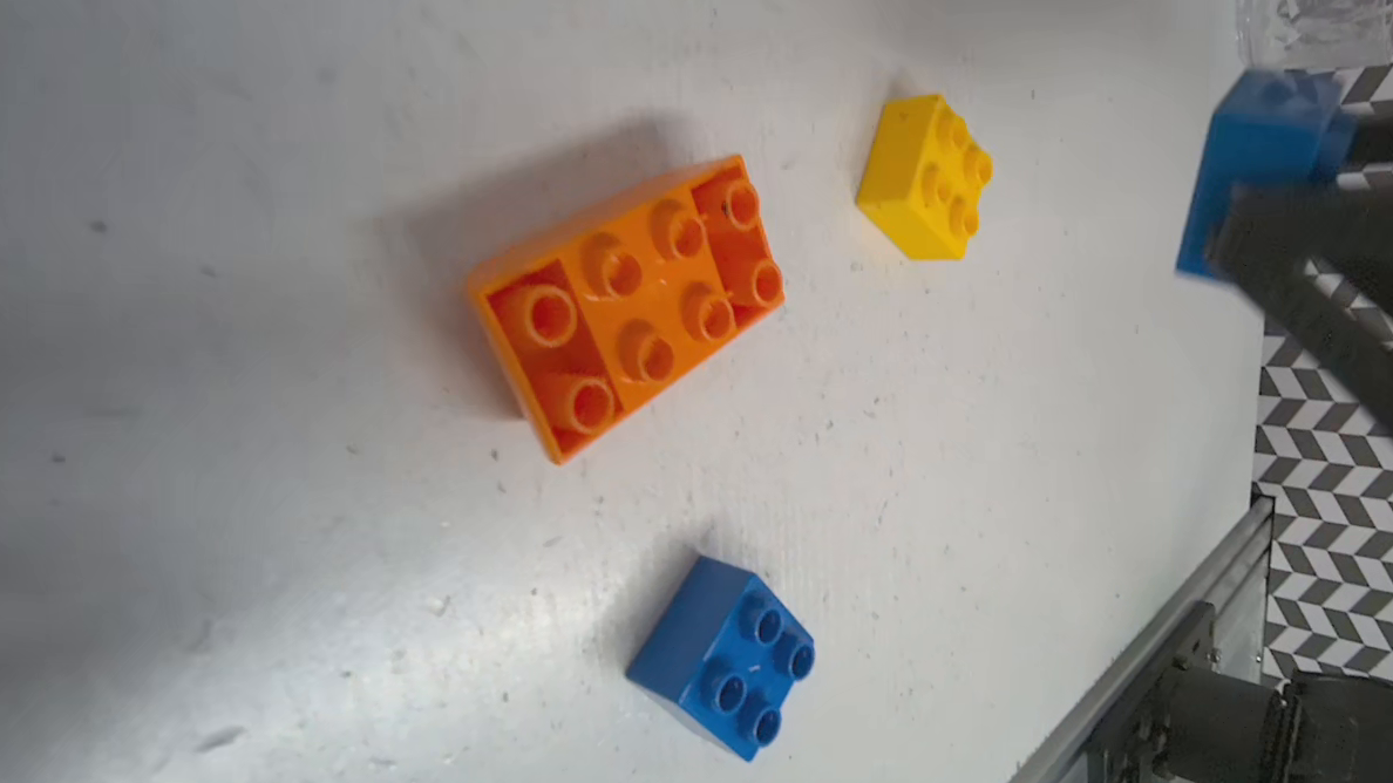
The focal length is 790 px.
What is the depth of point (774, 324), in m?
0.21
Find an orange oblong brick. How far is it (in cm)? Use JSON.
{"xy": [606, 306], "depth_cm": 14.6}
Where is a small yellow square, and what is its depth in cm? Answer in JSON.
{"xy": [926, 178], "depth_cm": 21.9}
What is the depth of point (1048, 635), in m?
0.36
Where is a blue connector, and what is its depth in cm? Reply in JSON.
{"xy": [1278, 140], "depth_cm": 15.3}
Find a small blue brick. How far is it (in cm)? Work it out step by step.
Pixel: (724, 658)
Endpoints: (666, 608), (788, 694)
Apparent span = sqrt((788 - 666)^2 + (694 - 608)^2) = 149 px
True span: about 3.7 cm
Depth = focal length * true span / apparent span = 790 * 3.7 / 149 = 19.6 cm
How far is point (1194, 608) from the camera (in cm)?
51.5
